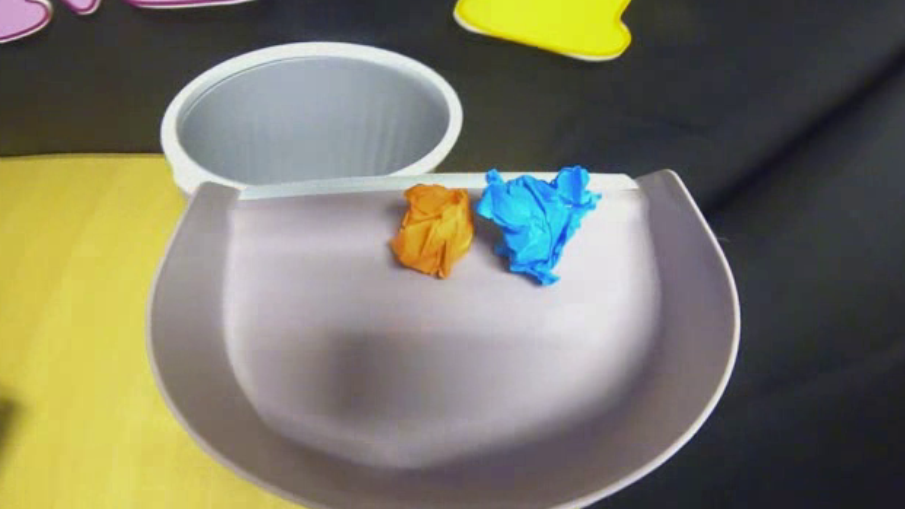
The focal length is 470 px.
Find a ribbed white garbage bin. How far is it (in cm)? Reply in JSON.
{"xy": [311, 115], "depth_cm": 38.9}
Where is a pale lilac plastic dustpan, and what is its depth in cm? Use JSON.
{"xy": [445, 381], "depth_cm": 16.8}
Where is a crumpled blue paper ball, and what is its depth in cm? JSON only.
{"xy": [538, 220], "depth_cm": 17.6}
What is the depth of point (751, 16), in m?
0.24
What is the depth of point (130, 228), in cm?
45.1
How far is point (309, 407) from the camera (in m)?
0.16
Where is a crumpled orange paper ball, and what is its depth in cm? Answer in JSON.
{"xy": [433, 228], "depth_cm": 17.8}
